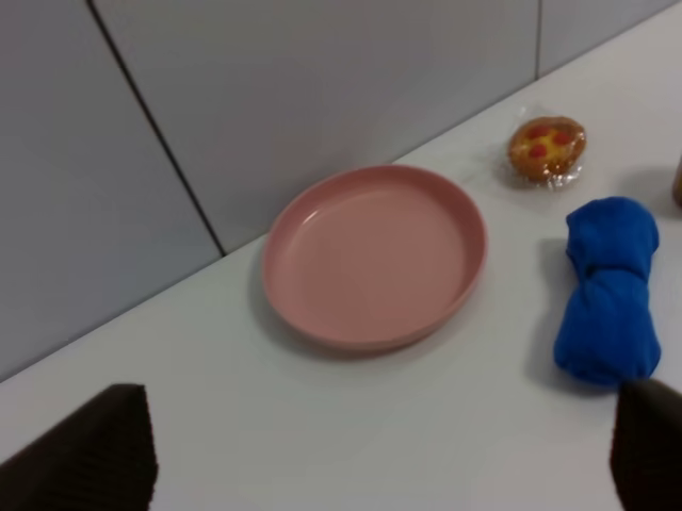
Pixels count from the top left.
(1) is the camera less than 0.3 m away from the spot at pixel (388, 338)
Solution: No
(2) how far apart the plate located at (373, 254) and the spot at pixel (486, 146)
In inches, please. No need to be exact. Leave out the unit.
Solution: 7
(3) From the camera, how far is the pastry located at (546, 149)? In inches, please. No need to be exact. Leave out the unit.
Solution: 24
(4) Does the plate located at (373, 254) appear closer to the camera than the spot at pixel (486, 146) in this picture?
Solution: Yes
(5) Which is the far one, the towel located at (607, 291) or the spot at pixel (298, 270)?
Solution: spot at pixel (298, 270)
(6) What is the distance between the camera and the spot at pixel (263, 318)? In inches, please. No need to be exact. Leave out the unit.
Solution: 22
